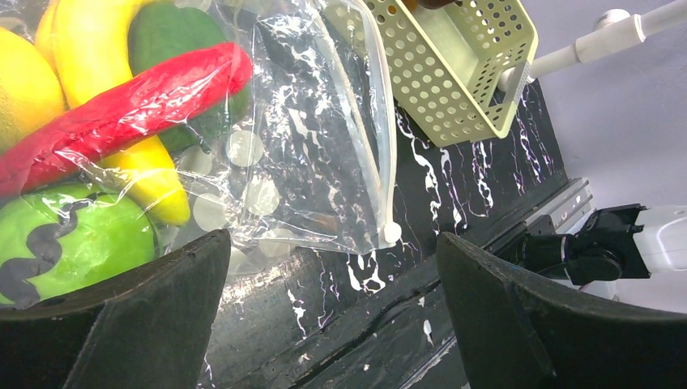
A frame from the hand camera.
Q: Suppose the image is cut down the middle and the two halves trade places. Would the yellow banana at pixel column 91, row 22 then sit in the left-hand half?
A: no
Q: If the image gets a direction arrow showing which way the yellow banana must move to reach the gripper, does it point left or right?
A: right
